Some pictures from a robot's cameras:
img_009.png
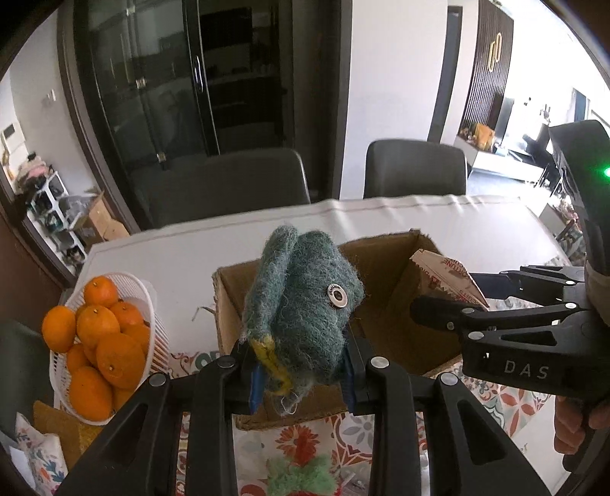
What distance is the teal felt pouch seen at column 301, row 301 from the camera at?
8.9 cm
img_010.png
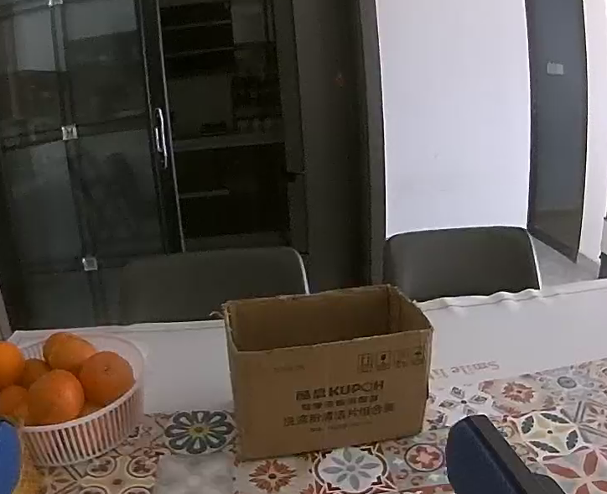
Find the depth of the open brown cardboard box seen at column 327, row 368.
56.0 cm
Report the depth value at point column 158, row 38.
163.6 cm
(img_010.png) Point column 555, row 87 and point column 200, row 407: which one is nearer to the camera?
point column 200, row 407
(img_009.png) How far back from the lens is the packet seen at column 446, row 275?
11.9 cm
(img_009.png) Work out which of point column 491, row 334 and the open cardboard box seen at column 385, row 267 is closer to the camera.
point column 491, row 334
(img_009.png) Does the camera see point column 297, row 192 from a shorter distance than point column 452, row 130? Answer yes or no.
yes
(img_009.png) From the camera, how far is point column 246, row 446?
22.5 cm
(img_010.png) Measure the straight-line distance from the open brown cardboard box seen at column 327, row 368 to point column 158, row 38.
147.2 cm
